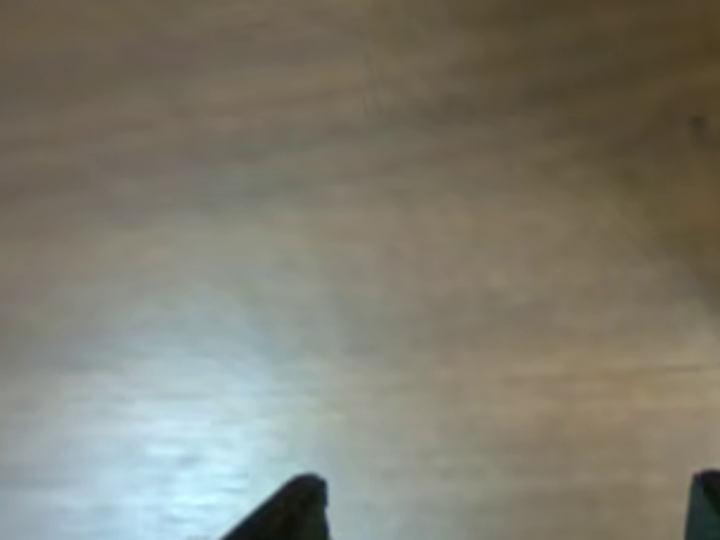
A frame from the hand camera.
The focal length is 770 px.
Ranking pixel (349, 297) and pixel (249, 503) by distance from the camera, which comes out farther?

pixel (249, 503)

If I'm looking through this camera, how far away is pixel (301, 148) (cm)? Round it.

20 cm

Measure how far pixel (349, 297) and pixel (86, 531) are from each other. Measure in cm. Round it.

14 cm

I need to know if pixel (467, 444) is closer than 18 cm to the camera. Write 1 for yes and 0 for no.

0

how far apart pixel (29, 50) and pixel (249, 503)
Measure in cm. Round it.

15 cm

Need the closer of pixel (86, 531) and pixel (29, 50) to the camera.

pixel (29, 50)

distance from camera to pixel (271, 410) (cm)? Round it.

24 cm

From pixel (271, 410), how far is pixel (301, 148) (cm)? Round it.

8 cm

